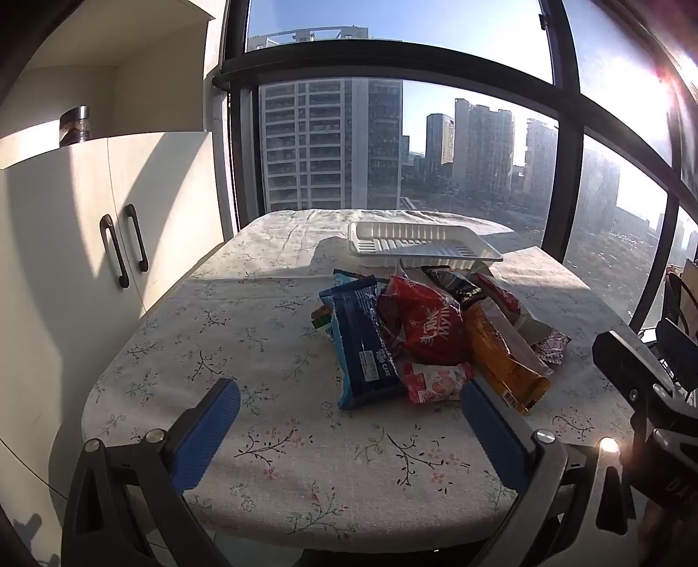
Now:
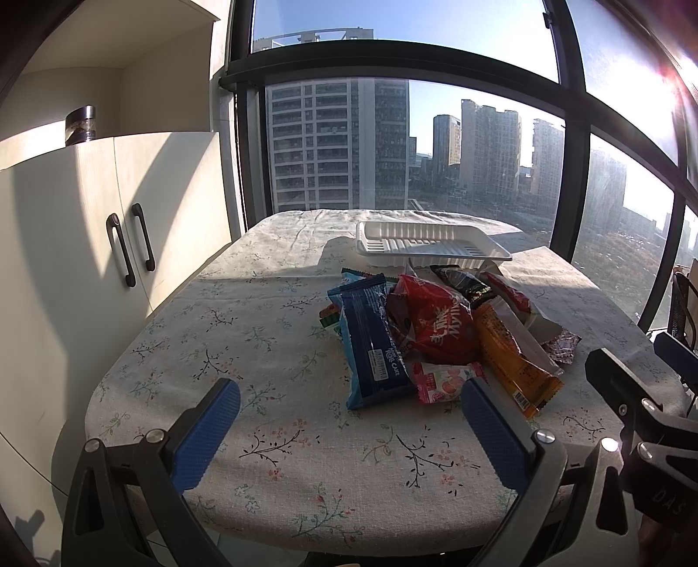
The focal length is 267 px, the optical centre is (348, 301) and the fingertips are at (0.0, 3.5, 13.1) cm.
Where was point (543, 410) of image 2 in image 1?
[532, 410]
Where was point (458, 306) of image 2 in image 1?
[448, 308]
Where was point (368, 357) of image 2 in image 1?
[359, 358]
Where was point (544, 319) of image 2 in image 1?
[533, 320]
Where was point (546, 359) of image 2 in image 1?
[535, 360]
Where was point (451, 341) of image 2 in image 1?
[441, 342]
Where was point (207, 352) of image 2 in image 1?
[200, 353]
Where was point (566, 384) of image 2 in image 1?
[555, 385]
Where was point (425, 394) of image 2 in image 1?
[415, 394]
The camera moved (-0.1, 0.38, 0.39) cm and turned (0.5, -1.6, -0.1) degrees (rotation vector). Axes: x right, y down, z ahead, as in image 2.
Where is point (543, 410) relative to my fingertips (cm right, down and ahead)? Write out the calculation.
Same point in image 1: (532, 410)
Lens distortion: too large to triangulate
Depth by eye ~ 17.5 cm
Right of the camera ~ 17.2 cm
Down from the camera ~ 9.6 cm
From the fingertips = (right, down, depth) - fingertips = (17.2, 9.6, 17.5) - (0.0, 3.5, 13.1) = (17.2, 6.1, 4.4) cm
If I closed now, would that point be between the fingertips? no
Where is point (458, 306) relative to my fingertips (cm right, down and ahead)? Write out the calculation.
Same point in image 1: (448, 308)
Lens distortion: small
Without the rotation = (448, 308) rotated by (-0.5, 1.6, 0.1) degrees = (457, 311)
Disparity in y = 311 - 306 = 5 px, too small to triangulate
Depth by eye ~ 23.7 cm
Right of the camera ~ 10.3 cm
Down from the camera ~ 0.5 cm
From the fingertips = (right, down, depth) - fingertips = (10.3, 0.5, 23.7) - (0.0, 3.5, 13.1) = (10.3, -3.0, 10.6) cm
If I closed now, would that point be between the fingertips? no
